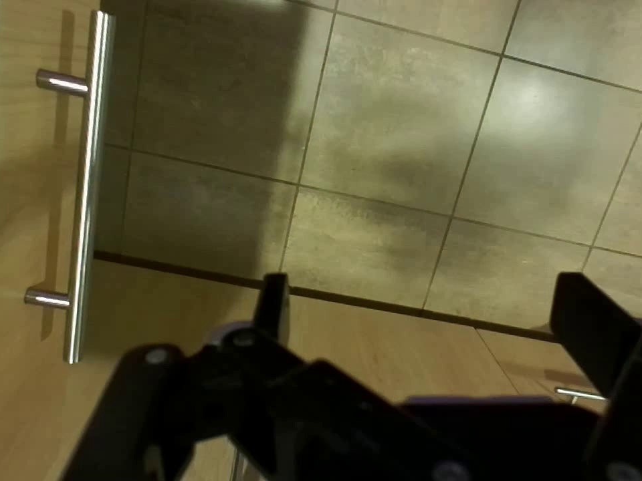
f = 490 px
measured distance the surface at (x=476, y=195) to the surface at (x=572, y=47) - 358 mm.
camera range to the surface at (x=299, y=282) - 1156 mm.
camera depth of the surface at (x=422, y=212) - 1116 mm.
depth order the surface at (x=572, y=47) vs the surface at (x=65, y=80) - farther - The surface at (x=572, y=47).
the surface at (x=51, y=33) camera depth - 265 mm.
